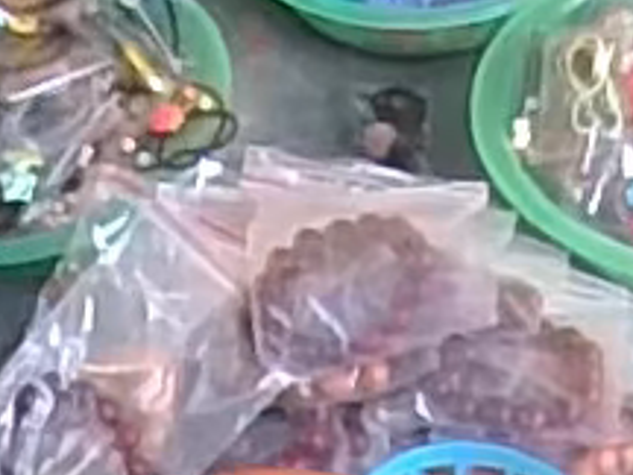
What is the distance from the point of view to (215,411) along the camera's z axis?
2.407 ft

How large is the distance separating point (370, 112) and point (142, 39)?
15.1 cm

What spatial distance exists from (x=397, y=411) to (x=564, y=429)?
74 millimetres

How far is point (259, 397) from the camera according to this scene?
73.3 cm

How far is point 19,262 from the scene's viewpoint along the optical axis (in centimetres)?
87.1

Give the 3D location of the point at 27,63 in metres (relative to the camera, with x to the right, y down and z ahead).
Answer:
(-0.157, -0.095, 0.909)

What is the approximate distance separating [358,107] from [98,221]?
0.21m

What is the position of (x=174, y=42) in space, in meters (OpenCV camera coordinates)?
(-0.080, -0.110, 0.947)

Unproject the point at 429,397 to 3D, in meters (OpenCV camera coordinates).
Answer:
(0.048, 0.069, 0.724)

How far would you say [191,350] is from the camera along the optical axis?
2.473ft

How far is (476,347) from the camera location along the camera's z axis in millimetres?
751

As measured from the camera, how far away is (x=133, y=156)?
0.88 m

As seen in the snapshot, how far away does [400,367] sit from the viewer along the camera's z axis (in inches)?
29.14

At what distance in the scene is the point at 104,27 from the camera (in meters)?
0.92

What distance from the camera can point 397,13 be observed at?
3.175 ft
